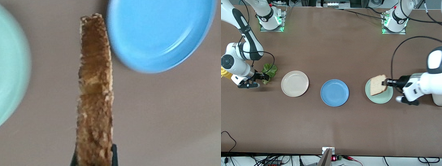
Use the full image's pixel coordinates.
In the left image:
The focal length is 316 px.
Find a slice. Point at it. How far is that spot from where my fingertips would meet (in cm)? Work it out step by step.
Where the fingertips would meet: pixel (97, 162), depth ≈ 16.4 cm
Slice: pixel (95, 101), depth ≈ 12.7 cm
Forward = object depth - fingertip depth = 12.7 - 16.4 = -3.7 cm
Right of the fingertips ≈ 0.2 cm
Down from the fingertips ≈ -3.9 cm
Total distance = √(forward² + right² + down²) = √((-3.7)² + 0.2² + (-3.9)²) = 5.4 cm
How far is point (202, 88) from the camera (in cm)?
61.8
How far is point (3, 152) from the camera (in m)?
0.44
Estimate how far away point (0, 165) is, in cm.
44.0
